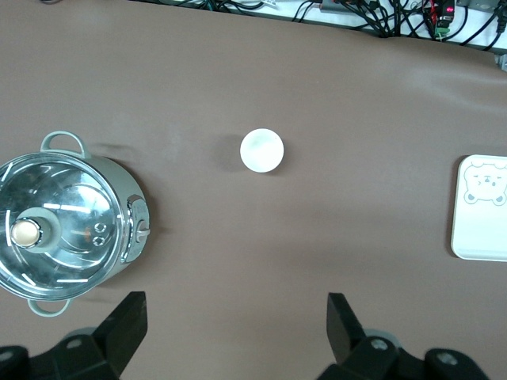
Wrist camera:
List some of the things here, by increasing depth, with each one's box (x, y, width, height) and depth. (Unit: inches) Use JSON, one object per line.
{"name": "white round object", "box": [11, 219, 29, 29], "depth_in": 17.0}
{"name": "white round object", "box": [240, 128, 44, 45], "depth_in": 21.8}
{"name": "electric cooking pot", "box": [0, 131, 150, 186], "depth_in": 22.4}
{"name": "white rectangular tray", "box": [452, 155, 55, 106], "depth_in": 25.5}

